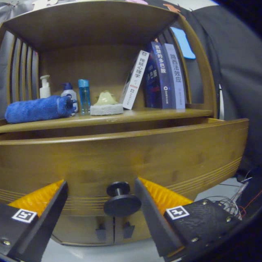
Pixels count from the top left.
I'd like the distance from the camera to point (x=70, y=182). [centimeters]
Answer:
Its depth is about 13.3 centimetres.
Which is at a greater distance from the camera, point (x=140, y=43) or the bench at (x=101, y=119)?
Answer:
Point (x=140, y=43).
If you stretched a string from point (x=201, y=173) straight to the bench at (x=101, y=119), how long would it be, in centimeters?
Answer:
I get 19.8 centimetres.
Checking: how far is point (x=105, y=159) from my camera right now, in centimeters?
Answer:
13.9 centimetres.
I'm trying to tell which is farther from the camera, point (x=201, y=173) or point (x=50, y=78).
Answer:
Point (x=50, y=78) is farther.
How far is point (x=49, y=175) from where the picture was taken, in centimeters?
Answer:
It's roughly 12.6 centimetres from the lens.
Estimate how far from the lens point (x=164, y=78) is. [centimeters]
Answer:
Roughly 38.2 centimetres from the viewpoint.
